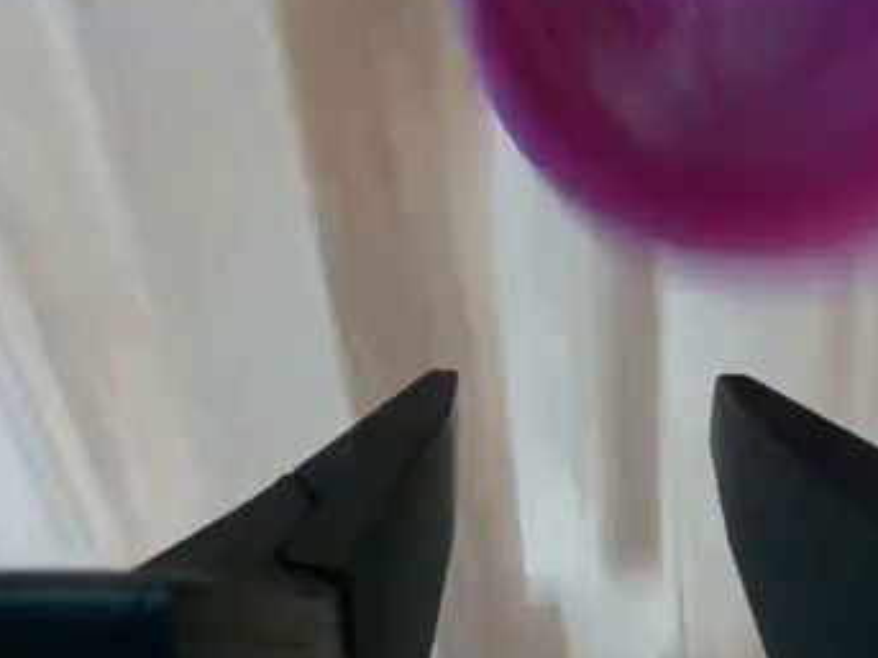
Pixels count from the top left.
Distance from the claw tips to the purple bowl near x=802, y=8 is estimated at 14.0 centimetres.
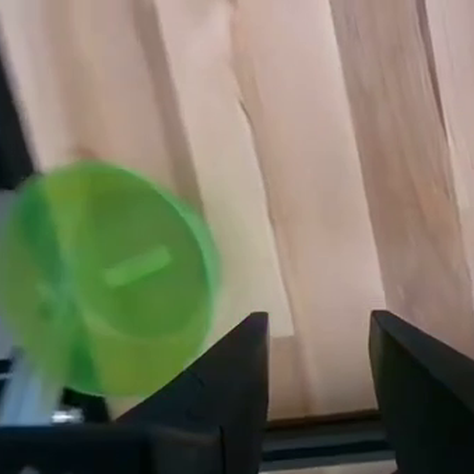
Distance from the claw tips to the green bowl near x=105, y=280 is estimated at 20.4 centimetres.
